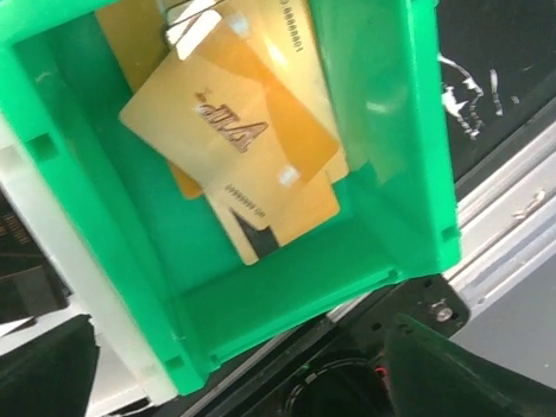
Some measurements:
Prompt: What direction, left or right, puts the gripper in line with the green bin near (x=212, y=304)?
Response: From what I can see, left.

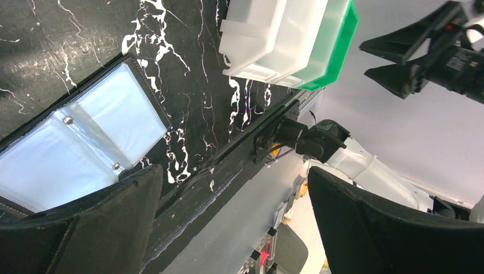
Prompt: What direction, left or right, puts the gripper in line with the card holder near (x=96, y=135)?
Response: From what I can see, left.

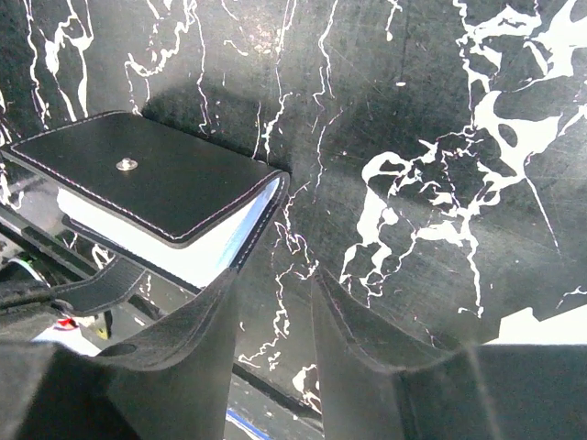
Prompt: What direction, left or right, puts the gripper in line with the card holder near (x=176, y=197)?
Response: From what I can see, left.

